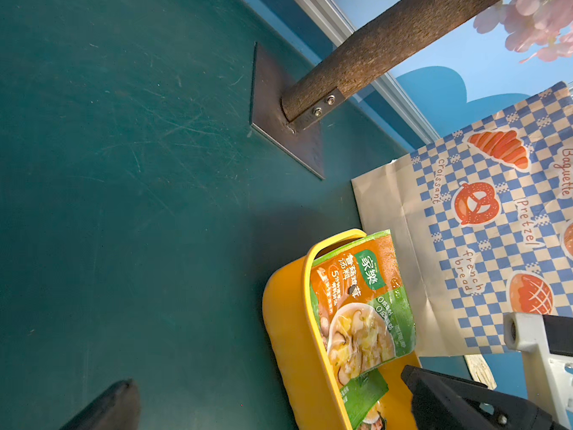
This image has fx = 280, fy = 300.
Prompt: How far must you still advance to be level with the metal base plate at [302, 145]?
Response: Roughly 0.315 m ahead of the tips.

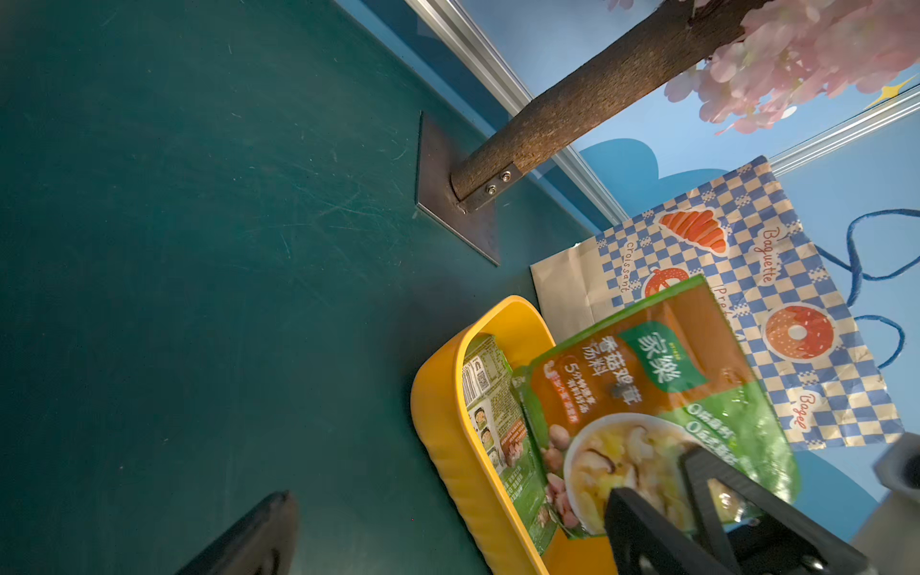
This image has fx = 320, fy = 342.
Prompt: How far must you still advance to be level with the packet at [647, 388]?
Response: Roughly 0.125 m ahead of the tips.

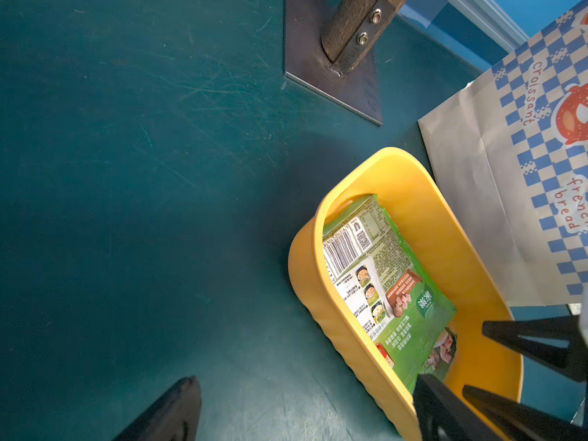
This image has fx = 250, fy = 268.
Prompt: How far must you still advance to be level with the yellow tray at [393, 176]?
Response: Roughly 0.155 m ahead of the tips.

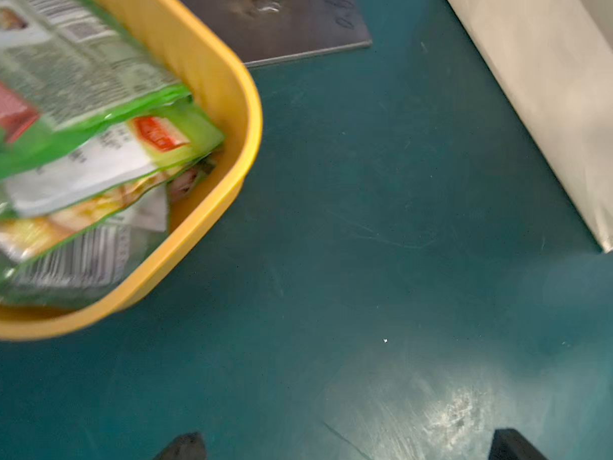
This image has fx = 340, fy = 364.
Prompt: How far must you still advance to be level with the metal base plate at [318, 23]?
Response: Roughly 0.238 m ahead of the tips.

